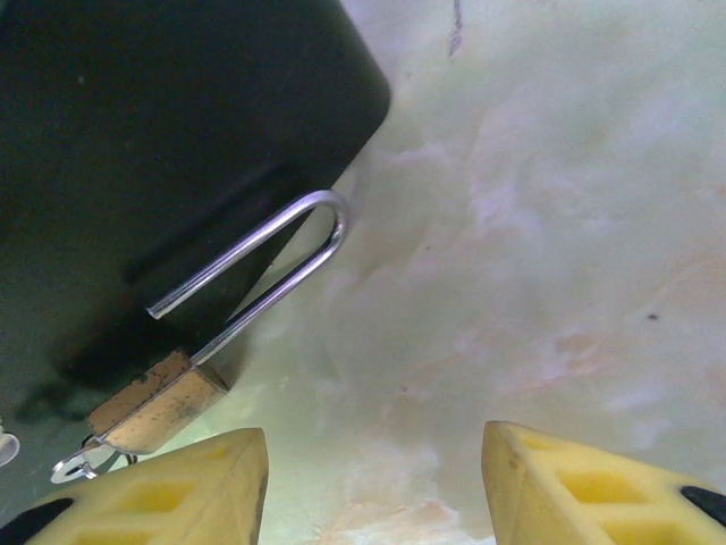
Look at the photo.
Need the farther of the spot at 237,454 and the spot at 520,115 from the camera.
spot at 520,115
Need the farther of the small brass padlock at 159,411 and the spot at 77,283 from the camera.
small brass padlock at 159,411
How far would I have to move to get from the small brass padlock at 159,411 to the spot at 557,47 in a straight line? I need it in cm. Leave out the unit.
13.4
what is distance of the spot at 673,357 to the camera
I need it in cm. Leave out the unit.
9.4
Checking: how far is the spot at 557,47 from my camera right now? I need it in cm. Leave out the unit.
10.8
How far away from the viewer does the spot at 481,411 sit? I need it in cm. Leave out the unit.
10.7
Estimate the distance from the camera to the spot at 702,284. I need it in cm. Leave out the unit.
9.3
